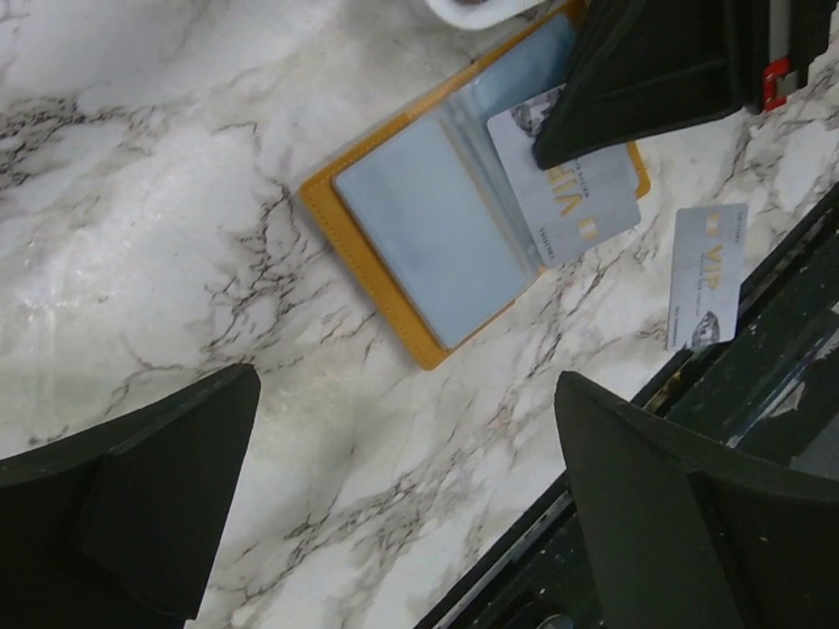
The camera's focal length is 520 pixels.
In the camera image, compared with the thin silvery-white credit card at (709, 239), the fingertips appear lower.
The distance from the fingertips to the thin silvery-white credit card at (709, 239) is 24.1 cm.
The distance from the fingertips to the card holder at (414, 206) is 9.9 cm.
